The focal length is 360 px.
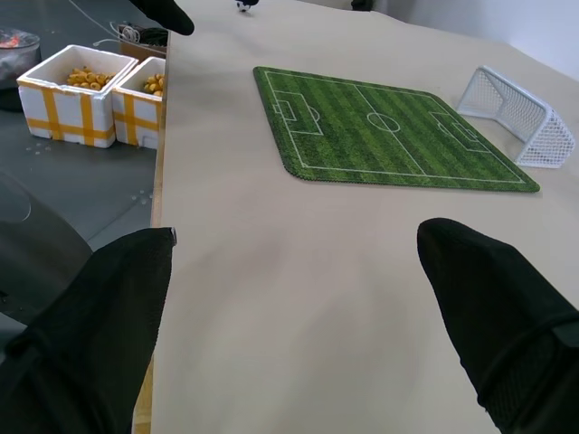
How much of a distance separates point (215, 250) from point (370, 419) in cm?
9.8

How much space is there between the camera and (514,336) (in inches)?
2.52

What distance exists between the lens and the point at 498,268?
0.07 metres

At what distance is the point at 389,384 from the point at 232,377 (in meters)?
0.06

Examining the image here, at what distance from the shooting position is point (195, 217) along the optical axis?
193 millimetres

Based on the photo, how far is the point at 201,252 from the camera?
0.17 metres

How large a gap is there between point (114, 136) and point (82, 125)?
0.12m

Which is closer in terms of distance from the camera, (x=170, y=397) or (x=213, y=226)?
(x=170, y=397)

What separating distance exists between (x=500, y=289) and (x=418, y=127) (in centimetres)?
31.4

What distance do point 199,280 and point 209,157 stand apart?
0.10 m

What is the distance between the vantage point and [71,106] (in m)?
1.25

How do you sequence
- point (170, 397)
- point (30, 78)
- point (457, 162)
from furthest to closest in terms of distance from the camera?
point (30, 78) → point (457, 162) → point (170, 397)

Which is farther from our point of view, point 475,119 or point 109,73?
point 109,73

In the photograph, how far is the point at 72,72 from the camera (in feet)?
4.68

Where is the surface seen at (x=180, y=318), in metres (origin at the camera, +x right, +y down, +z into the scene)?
(-0.042, 0.042, 0.145)

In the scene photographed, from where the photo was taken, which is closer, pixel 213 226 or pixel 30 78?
pixel 213 226

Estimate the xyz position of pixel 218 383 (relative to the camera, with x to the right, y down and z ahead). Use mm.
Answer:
(-24, 61, 130)

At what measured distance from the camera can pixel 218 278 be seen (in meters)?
0.17

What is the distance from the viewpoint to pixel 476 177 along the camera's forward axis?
294mm

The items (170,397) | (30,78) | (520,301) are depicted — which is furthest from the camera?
(30,78)

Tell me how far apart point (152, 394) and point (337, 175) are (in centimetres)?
17.8

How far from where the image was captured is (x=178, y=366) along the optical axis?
131 mm

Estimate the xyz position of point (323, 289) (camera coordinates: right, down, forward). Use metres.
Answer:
(0.018, 0.035, 0.171)
